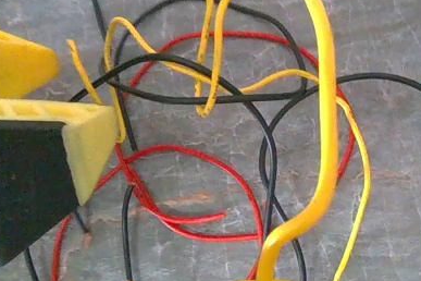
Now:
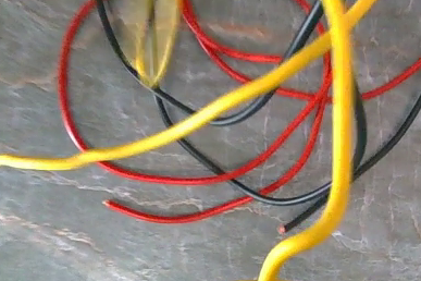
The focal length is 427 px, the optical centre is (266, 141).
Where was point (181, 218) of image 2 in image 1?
out of view
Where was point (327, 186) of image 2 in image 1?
out of view
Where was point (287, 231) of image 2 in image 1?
out of view
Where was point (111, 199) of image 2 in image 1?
out of view
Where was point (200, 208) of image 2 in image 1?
out of view
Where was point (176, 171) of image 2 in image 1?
out of view
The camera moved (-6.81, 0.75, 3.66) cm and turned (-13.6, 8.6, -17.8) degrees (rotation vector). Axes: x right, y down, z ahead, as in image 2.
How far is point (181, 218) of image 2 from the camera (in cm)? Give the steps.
In image 1: out of view, so can't triangulate
Estimated depth ≈ 19.7 cm
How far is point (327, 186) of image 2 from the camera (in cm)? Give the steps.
In image 1: out of view, so can't triangulate
Estimated depth ≈ 19.7 cm
